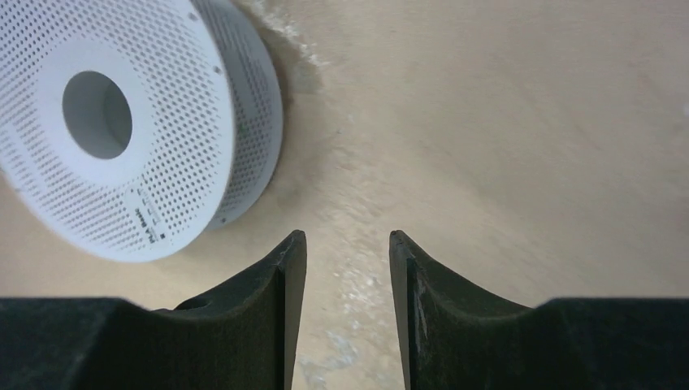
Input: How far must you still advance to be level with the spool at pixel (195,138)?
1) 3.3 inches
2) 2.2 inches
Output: 1
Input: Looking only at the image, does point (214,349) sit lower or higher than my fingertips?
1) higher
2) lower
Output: 2
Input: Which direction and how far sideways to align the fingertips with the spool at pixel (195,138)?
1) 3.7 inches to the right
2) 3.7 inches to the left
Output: 2
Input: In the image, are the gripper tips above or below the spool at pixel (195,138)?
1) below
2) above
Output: 1
